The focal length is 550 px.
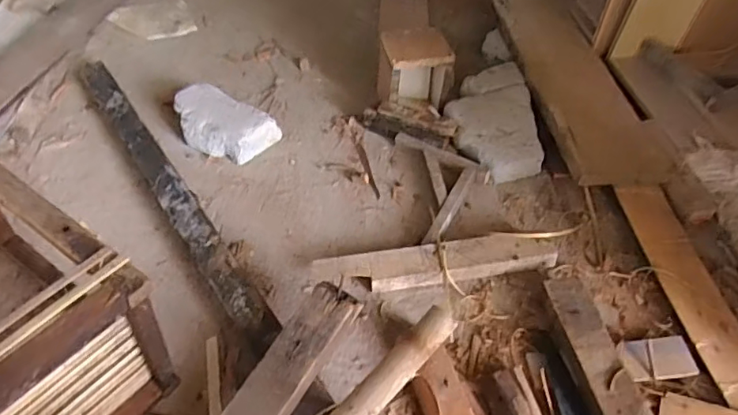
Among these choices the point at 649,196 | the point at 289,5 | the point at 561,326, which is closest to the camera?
the point at 561,326

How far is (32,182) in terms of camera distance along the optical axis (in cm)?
104.7

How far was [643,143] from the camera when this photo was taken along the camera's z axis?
104.8cm

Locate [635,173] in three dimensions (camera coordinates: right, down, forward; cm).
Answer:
(49.2, -6.3, 101.1)

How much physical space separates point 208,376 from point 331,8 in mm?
1060

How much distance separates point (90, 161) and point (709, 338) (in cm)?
113.1

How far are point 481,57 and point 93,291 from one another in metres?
1.037

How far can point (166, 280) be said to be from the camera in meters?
0.915

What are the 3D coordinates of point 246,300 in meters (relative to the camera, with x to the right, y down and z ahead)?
(-0.185, 0.141, 0.823)

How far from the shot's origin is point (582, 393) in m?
0.782

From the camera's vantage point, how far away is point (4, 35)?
1.381 meters

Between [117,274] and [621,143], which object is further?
[621,143]

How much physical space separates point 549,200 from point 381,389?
1.714 feet

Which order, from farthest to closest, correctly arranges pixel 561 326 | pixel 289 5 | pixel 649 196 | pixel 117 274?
pixel 289 5, pixel 649 196, pixel 561 326, pixel 117 274

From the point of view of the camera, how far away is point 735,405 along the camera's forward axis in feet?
2.502

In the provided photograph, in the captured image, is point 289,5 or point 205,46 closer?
point 205,46

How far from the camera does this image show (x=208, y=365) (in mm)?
813

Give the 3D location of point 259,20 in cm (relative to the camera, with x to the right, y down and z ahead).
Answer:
(-28.6, -48.8, 142.9)

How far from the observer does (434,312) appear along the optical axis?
751 millimetres

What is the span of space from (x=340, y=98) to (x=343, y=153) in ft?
0.553

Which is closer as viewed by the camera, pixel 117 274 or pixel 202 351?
pixel 117 274

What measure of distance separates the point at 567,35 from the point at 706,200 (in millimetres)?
476

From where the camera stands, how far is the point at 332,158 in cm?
110.1
